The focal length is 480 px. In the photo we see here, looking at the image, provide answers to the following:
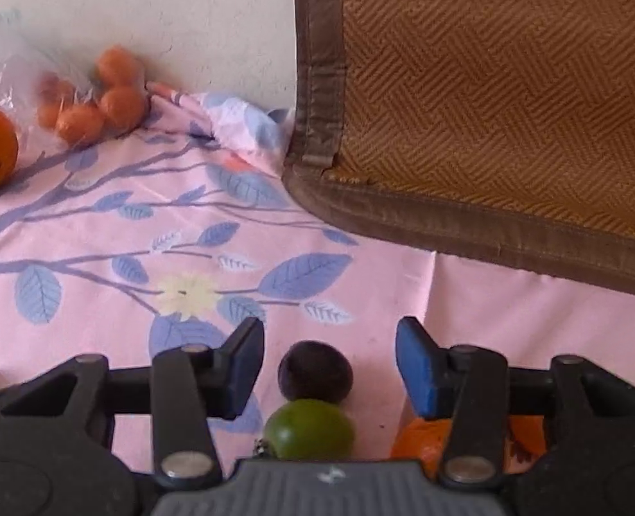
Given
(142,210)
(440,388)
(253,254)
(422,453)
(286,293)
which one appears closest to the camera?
(440,388)

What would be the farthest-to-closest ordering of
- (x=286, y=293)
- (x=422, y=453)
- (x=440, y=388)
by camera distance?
(x=286, y=293)
(x=422, y=453)
(x=440, y=388)

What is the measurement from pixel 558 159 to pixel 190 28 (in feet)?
0.961

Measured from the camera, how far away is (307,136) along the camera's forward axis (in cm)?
33.9

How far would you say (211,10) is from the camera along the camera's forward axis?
324mm

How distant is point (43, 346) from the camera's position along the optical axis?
0.611 feet

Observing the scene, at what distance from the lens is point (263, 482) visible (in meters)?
0.054

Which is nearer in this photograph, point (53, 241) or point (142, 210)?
point (53, 241)

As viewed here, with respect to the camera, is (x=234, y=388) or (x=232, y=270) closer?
(x=234, y=388)

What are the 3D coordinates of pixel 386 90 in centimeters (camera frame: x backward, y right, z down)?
(-31.3, 4.8, -11.5)

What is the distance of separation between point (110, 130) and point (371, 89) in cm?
20.4

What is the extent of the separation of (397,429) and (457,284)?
3.89 inches

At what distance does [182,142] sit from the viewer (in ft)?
1.145

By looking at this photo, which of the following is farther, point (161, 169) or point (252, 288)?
point (161, 169)

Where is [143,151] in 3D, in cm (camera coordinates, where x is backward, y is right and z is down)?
(-33.5, -13.0, -7.8)

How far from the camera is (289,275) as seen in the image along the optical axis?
237 mm

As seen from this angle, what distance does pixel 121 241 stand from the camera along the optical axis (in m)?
0.247

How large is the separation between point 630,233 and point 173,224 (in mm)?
281

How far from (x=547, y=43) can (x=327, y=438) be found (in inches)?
10.03

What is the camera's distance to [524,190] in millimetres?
294

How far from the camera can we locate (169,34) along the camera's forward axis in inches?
13.65

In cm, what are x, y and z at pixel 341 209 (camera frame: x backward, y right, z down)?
(-28.1, 1.4, -2.9)

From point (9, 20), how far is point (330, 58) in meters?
0.269
